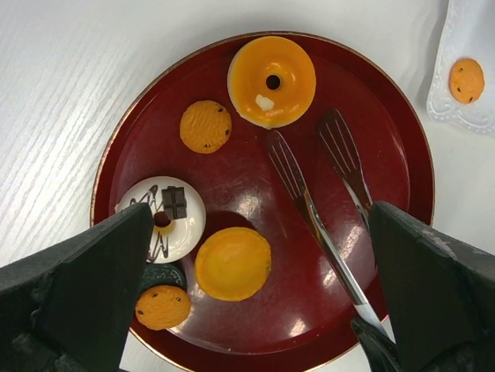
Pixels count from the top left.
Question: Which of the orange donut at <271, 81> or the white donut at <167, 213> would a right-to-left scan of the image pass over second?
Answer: the white donut

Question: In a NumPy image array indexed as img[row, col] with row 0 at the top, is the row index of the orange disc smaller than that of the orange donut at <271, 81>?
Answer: no

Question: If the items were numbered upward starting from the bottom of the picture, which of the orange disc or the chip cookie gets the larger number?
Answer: the chip cookie

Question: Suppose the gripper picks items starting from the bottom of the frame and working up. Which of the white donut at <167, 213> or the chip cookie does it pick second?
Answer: the chip cookie

